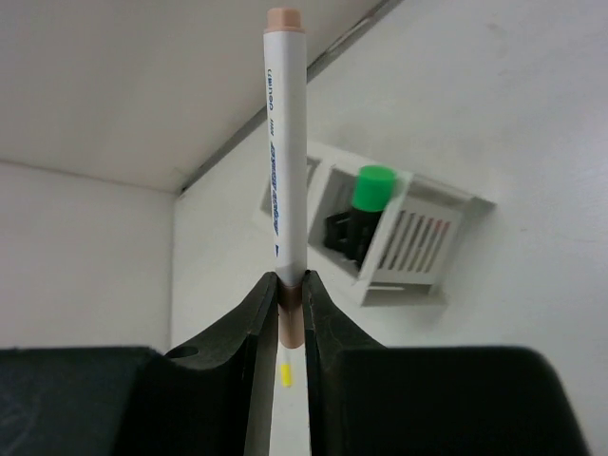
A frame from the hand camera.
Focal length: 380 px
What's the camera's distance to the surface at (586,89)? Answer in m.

about 0.297 metres

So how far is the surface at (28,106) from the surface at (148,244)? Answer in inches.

about 15.8 inches

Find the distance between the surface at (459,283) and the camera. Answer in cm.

about 35.6 centimetres

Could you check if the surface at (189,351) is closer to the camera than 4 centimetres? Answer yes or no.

no

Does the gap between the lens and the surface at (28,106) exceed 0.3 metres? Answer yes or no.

yes

